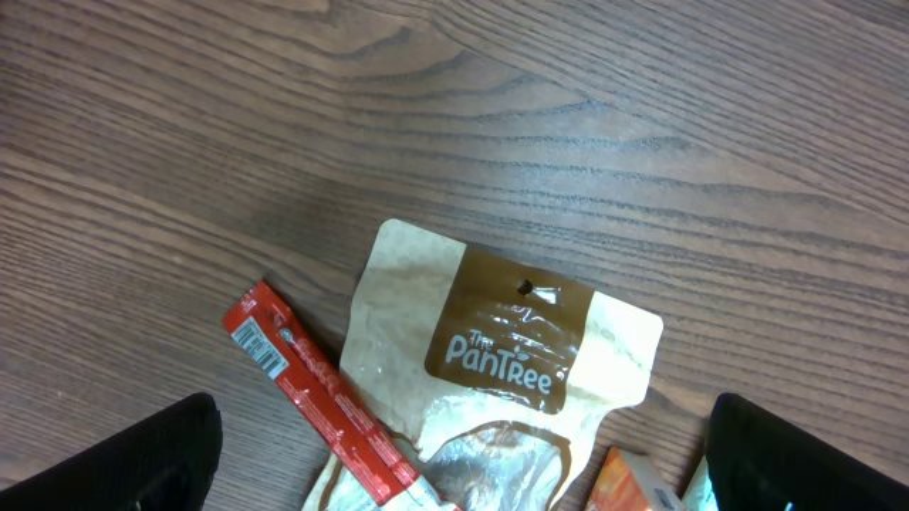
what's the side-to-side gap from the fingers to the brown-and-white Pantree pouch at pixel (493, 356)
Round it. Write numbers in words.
two centimetres to the right

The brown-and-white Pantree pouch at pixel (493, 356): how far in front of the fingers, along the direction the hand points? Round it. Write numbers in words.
eleven centimetres

